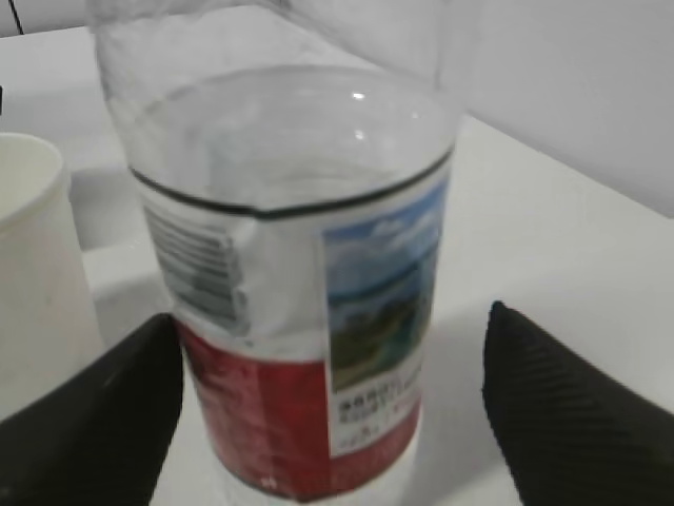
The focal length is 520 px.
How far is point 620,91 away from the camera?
0.959 feet

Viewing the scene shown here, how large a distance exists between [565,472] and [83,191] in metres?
0.318

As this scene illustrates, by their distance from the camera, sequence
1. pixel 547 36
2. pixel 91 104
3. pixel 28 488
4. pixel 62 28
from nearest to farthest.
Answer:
pixel 28 488 < pixel 547 36 < pixel 91 104 < pixel 62 28

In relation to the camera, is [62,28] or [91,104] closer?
[91,104]

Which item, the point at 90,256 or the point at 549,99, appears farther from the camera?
the point at 549,99

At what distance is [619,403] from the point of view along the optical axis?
8.0cm

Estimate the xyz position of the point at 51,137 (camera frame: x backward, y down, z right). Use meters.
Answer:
(-0.393, -0.073, -0.217)

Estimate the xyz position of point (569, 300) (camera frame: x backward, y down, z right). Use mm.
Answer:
(-226, 29, 100)

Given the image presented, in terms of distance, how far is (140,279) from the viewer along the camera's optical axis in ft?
0.829

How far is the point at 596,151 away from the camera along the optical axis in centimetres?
31.8

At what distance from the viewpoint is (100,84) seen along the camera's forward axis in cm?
48.0

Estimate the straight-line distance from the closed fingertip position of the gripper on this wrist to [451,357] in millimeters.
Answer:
97

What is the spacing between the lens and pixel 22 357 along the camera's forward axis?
0.599ft

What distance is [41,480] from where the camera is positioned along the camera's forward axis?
0.208 ft

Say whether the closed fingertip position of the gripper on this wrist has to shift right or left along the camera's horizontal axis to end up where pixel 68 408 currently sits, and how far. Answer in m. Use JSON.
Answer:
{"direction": "left", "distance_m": 0.040}

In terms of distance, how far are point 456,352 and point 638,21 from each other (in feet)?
0.665

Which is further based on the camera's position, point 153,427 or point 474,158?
point 474,158

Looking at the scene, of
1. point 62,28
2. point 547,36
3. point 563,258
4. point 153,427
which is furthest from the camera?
point 62,28

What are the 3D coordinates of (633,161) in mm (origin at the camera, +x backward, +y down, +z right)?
(-300, -42, 169)

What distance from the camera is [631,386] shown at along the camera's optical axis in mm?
189

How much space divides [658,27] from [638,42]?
0.041 feet

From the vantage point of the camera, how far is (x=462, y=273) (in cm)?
24.5

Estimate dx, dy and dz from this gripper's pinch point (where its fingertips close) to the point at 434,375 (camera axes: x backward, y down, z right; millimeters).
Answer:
(-76, 28, 37)

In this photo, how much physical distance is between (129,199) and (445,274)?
0.196 metres

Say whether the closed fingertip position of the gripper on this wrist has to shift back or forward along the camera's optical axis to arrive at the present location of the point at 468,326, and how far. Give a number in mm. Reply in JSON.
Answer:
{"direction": "forward", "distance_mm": 96}

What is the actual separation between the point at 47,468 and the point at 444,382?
15.3cm
